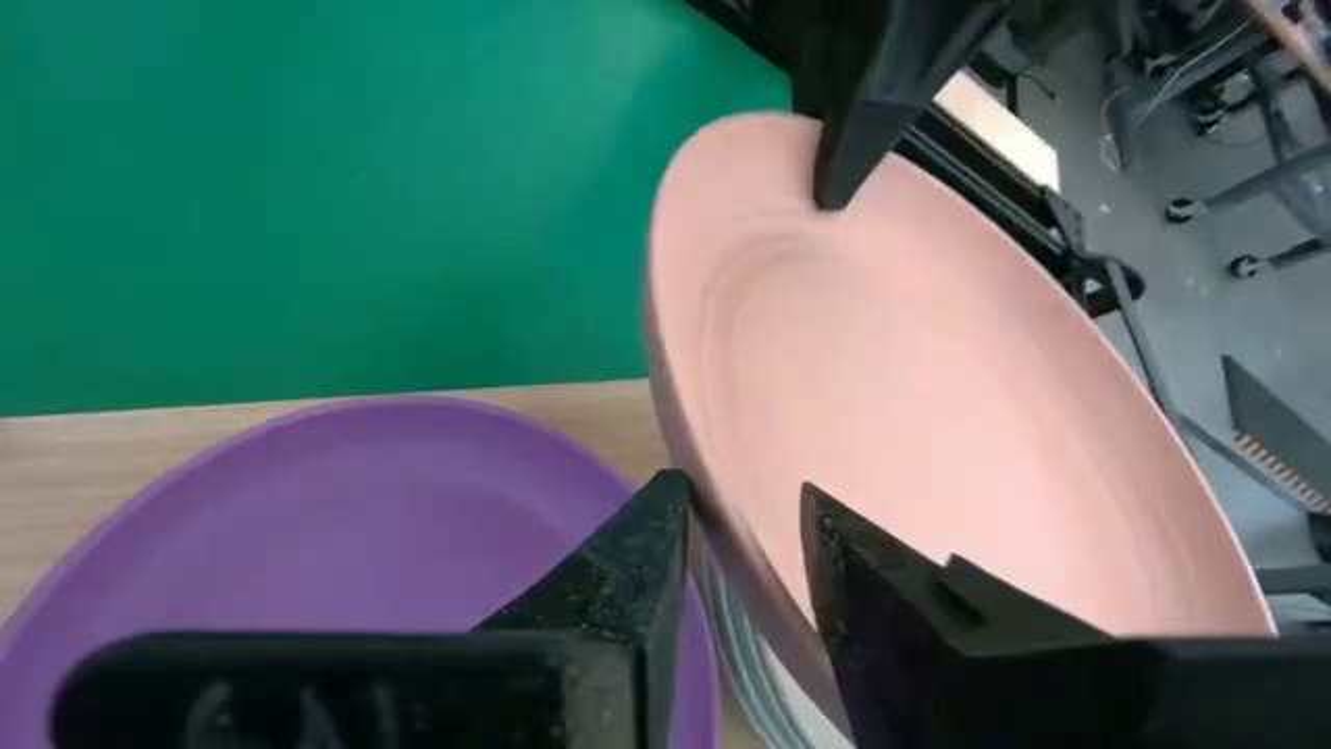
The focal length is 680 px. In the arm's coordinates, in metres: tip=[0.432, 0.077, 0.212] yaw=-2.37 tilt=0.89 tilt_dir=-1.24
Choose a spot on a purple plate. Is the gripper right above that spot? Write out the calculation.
Purple plate: pixel (312, 544)
Going straight down, the gripper lands at: (733, 493)
Gap right in the image ~ -0.060 m
Gap up in the image ~ 0.012 m (measured in the arm's xy plane; from this camera angle, the point appears below the landing spot)
Image right, in the arm's axes = (cos(yaw), sin(yaw)) = (cos(-2.37), sin(-2.37)) = (-0.717, -0.697)
Image up, in the arm's axes = (-sin(yaw), cos(yaw)) = (0.697, -0.717)
Move = gap right * image right + gap up * image up = -0.060 * (-0.717, -0.697) + 0.012 * (0.697, -0.717) = (0.051, 0.033) m
New position = tip + move = (0.432, 0.077) + (0.051, 0.033) = (0.483, 0.110) m
Distance to move = sqrt(0.051**2 + 0.033**2) = 0.061 m
Lined up (within 0.02 m)? 0.061 >= 0.02, so no
